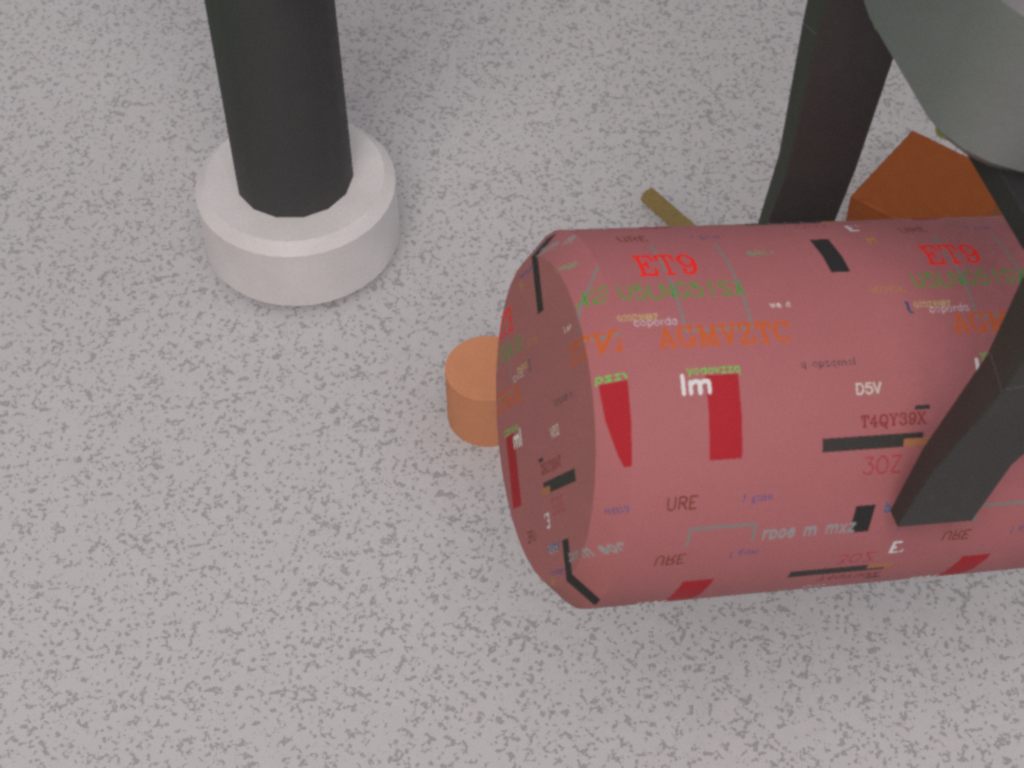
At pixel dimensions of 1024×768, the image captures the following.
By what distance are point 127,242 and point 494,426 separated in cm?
17.6

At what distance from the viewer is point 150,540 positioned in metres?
0.615

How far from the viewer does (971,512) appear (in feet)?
1.309

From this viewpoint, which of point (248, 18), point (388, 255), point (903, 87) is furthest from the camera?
point (903, 87)

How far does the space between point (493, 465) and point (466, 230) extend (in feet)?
0.376

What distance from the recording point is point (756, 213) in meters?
0.709

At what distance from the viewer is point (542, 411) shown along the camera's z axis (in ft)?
1.373

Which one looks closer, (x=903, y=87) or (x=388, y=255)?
(x=388, y=255)

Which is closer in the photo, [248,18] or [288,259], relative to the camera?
[248,18]

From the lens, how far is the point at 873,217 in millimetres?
665

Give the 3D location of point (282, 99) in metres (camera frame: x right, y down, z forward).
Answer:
(-0.079, -0.098, 0.616)

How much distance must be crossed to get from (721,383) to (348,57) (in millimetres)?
424

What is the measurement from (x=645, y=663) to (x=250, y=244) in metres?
0.211

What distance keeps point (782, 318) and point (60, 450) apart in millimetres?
331

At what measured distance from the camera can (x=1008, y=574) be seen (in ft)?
1.980

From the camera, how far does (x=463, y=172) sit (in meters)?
0.725

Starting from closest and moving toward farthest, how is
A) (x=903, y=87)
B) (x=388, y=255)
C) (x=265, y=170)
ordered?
(x=265, y=170), (x=388, y=255), (x=903, y=87)

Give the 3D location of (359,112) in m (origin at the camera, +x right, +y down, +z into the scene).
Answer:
(-0.063, -0.113, 0.748)

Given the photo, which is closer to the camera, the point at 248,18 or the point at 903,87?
the point at 248,18

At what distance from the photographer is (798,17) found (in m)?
0.783

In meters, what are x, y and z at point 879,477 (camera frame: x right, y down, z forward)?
(0.081, 0.021, 0.398)

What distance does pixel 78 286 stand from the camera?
0.688 m

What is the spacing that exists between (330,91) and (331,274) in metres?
0.073
